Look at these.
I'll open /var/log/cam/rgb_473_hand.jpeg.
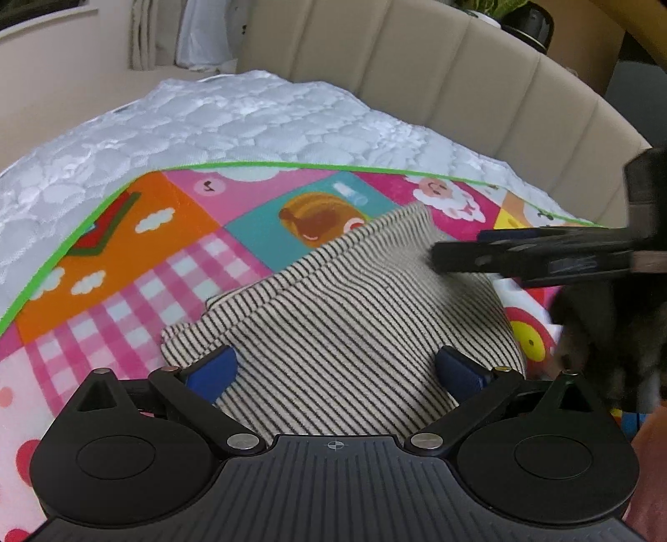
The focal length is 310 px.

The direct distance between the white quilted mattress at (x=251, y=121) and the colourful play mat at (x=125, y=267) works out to 33.1 centimeters.
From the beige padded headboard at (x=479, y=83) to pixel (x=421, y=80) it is 14.0 centimeters.
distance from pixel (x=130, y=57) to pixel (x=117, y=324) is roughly 151.9 centimeters
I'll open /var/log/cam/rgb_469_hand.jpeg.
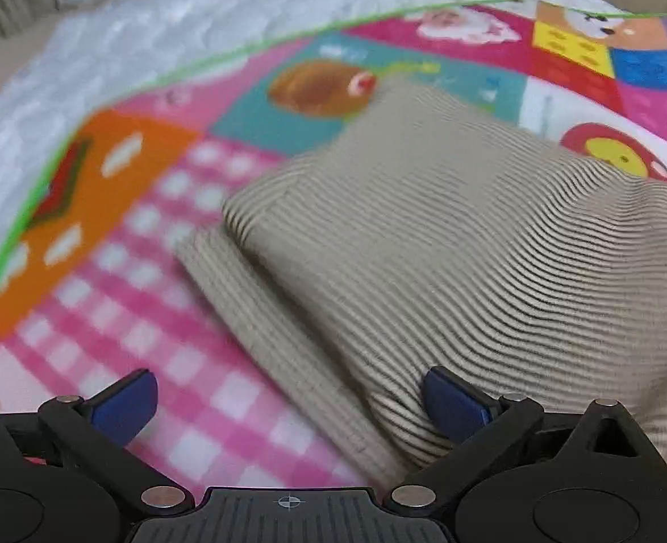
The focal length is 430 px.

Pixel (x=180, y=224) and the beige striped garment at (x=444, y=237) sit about 14.0 centimeters from each other.
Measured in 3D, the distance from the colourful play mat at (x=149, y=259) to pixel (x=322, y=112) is 15.2 centimeters.
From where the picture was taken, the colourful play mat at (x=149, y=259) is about 20.9 centimeters away.
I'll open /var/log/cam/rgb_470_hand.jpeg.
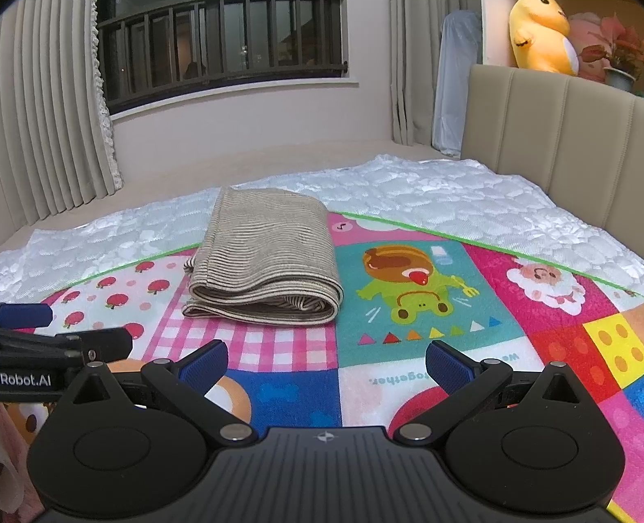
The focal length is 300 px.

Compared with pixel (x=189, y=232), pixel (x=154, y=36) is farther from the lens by 56.4 centimeters.
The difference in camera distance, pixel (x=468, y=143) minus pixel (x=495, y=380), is 76.4 centimeters.
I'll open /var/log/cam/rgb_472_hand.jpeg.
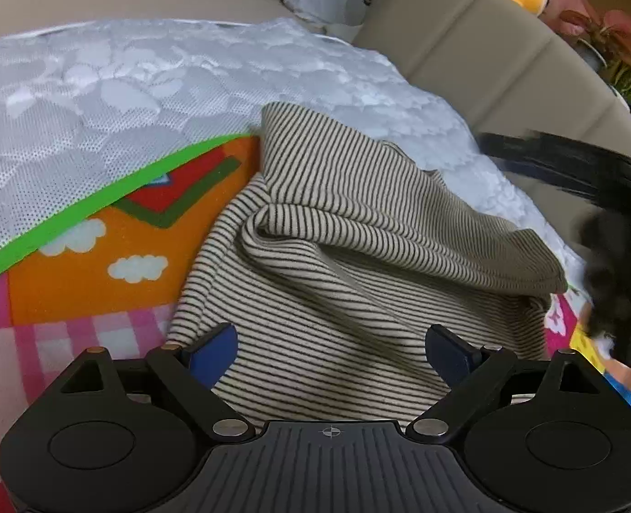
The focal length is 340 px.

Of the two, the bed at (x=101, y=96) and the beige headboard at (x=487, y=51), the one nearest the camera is the bed.
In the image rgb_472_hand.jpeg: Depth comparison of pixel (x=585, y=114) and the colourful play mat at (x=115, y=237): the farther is pixel (x=585, y=114).
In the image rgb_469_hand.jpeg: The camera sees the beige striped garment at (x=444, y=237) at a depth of 17.2 centimeters.
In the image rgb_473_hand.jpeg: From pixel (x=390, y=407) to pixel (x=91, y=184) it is 34.9 centimeters.
